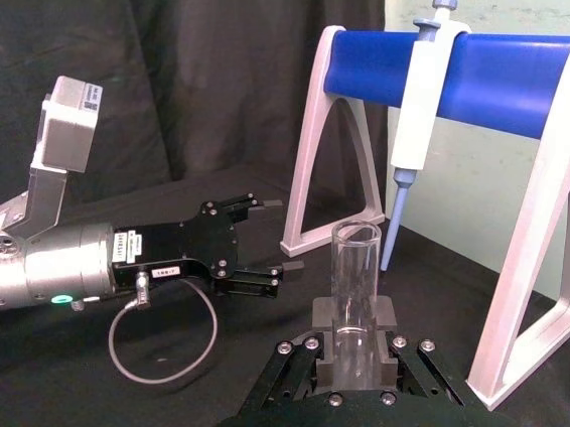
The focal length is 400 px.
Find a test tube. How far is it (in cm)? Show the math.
Position in the image: (366, 243)
Endpoints: (333, 305), (374, 305)
Size in the image = 374 - 333 = 41 px
True size ≈ 1.5 cm
Depth = focal length * true size / size in the image = 400 * 1.5 / 41 = 14.6 cm
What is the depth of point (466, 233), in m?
0.863
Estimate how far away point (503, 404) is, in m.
0.309
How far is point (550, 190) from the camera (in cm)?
25.8
